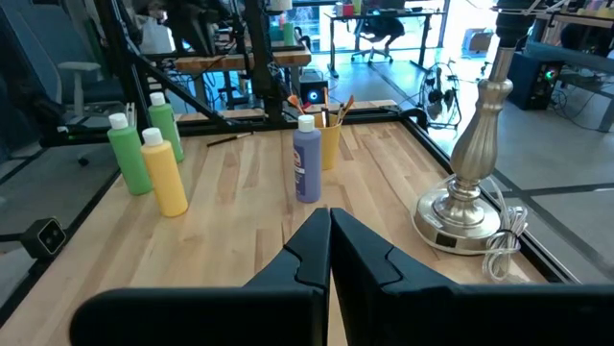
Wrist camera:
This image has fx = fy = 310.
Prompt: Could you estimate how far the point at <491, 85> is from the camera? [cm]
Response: Looking through the camera, the point at <491, 85> is about 39.0 cm away.

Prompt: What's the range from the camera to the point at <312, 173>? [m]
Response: In camera coordinates, the point at <312, 173> has a depth of 0.564 m.

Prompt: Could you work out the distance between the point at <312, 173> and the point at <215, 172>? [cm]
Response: Straight-line distance, the point at <312, 173> to the point at <215, 172>: 25.2 cm.

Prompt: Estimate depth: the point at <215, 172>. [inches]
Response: The camera is separated from the point at <215, 172> by 27.5 in.

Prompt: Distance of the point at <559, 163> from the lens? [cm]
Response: The point at <559, 163> is at a depth of 223.1 cm.

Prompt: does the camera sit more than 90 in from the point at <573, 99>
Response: yes

